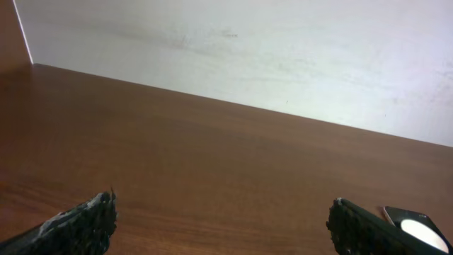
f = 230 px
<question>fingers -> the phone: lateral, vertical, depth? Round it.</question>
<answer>right: 28 centimetres, then down: 21 centimetres, then forward: 18 centimetres</answer>
